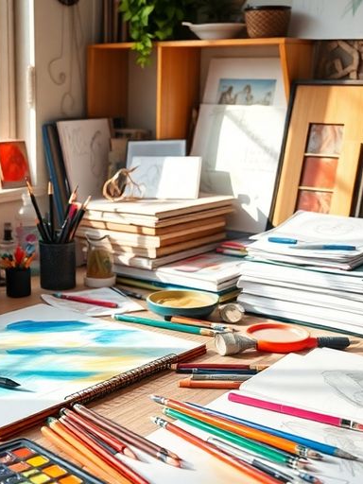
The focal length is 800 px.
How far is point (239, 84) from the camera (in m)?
2.238
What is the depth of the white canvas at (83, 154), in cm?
236.7
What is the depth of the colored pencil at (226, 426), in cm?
109.4
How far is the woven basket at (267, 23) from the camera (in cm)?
204.7
